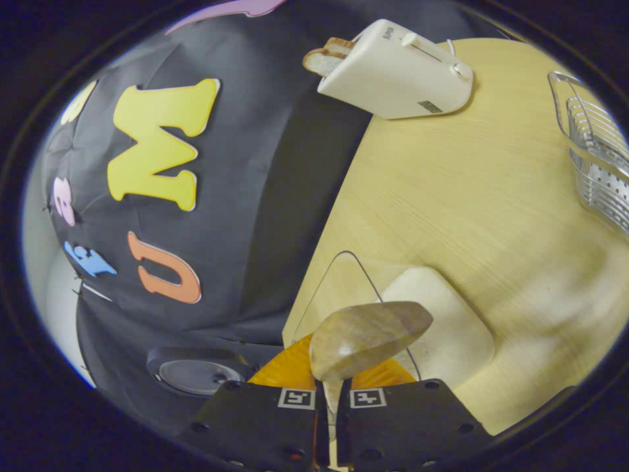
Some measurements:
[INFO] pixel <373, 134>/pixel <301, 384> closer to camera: Pixel <301, 384>
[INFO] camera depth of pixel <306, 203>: 0.53 m
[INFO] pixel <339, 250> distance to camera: 0.47 m
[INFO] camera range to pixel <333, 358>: 0.08 m
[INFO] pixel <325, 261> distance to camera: 0.52 m
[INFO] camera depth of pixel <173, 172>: 0.40 m
